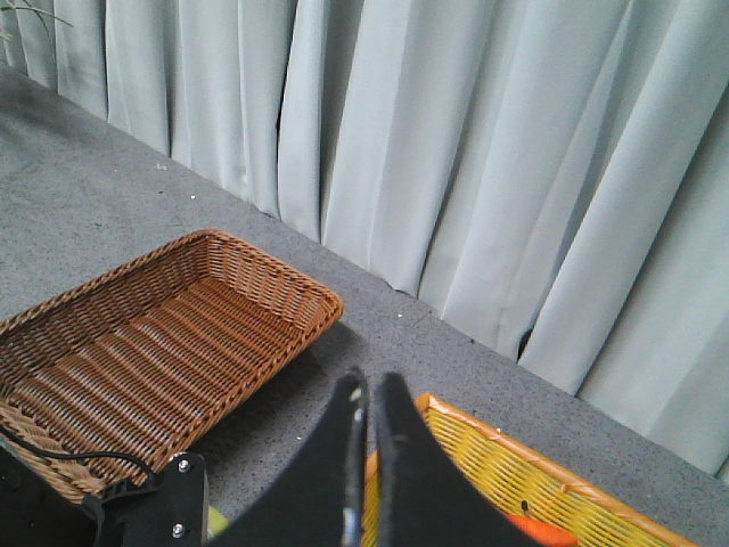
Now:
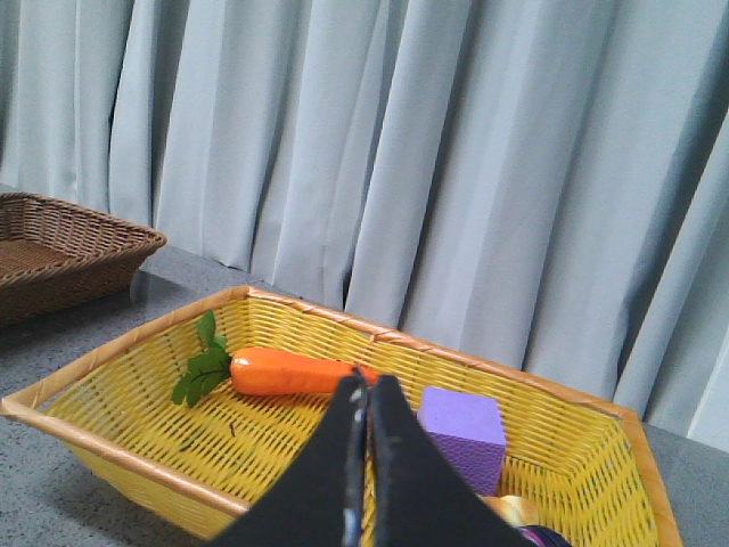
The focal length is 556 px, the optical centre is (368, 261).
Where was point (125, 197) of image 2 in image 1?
[294, 205]
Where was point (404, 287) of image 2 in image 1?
[592, 360]
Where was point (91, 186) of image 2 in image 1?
[261, 186]
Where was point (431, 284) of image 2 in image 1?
[624, 361]
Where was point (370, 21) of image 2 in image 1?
[594, 73]
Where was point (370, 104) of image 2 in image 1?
[579, 169]
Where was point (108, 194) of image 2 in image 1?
[277, 197]
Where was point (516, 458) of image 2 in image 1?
out of view
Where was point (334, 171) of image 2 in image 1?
[523, 237]
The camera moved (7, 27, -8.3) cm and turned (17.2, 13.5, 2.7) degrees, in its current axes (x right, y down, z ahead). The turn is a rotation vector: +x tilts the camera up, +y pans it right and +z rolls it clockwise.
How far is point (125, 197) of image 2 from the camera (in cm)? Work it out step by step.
In image 1: (294, 205)
Lens distortion: small
Without the rotation = (294, 205) rotated by (-17.2, -13.5, -2.7) degrees = (152, 383)
Disparity in y = 383 - 197 = 186 px
Pixels from centre = 383 - 261 = 122 px
Depth = (focal length * move down - pixels from centre * move ahead) / disparity = (556 * 27 - 122 * (-8.3)) / 186 = (15012 - (-1012.6)) / 186 = 16024.6 / 186 = 86.2 cm
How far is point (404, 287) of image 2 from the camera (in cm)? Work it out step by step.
In image 1: (592, 360)
Lens distortion: small
Without the rotation = (592, 360) rotated by (-17.2, -13.5, -2.7) degrees = (473, 526)
Disparity in y = 526 - 287 = 239 px
Pixels from centre = 526 - 261 = 265 px
Depth = (focal length * move down - pixels from centre * move ahead) / disparity = (556 * 27 - 265 * (-8.3)) / 239 = (15012 - (-2199.5)) / 239 = 17211.5 / 239 = 72.0 cm
